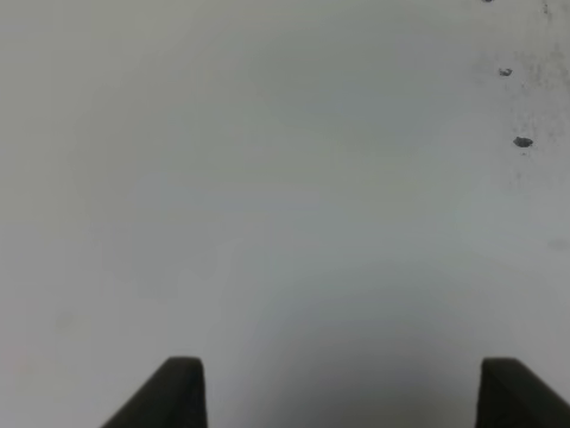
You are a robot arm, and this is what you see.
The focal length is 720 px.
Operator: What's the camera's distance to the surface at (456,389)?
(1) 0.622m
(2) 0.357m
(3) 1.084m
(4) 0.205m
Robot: 2
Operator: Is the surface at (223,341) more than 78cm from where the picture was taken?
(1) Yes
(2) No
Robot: 2
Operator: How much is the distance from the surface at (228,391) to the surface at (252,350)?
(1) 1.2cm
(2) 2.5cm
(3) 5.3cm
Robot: 2
